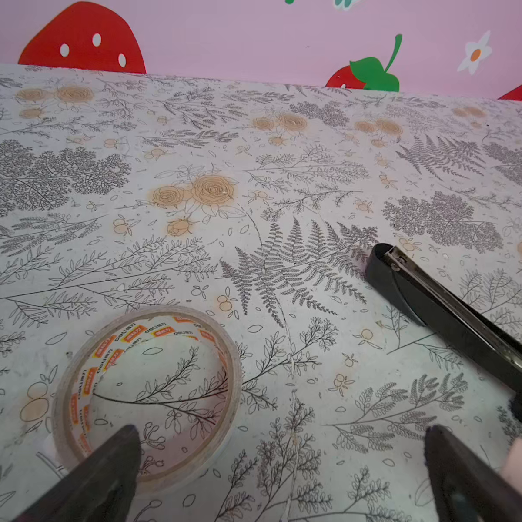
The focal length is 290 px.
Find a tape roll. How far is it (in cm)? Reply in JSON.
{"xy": [153, 374], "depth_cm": 17.9}
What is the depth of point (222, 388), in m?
0.181
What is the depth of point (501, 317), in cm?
25.0
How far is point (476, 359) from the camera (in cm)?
20.7
